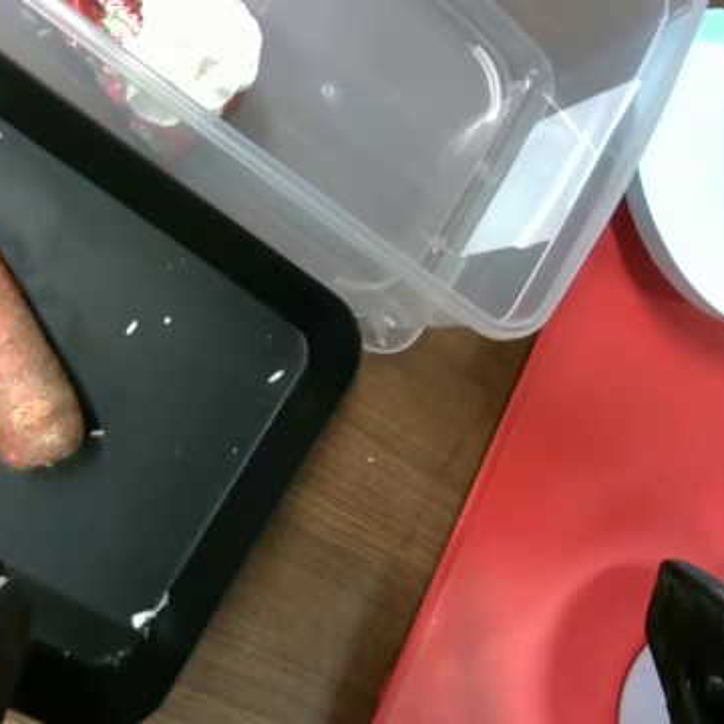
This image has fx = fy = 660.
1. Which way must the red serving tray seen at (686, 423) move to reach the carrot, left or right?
Left
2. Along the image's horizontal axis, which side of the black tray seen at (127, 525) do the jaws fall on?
Right
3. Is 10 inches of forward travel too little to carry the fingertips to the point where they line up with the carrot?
No
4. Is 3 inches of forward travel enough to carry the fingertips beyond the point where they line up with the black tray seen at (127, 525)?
No
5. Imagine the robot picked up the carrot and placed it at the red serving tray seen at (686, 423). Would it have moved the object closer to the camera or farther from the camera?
Farther
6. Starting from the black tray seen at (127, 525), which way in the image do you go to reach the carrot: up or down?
Up
